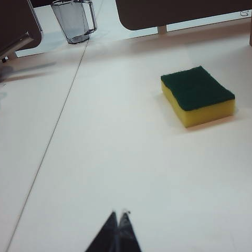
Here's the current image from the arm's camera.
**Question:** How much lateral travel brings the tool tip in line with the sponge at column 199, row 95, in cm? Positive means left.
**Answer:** -8.3

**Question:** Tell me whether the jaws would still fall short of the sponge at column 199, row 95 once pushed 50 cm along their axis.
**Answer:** No.

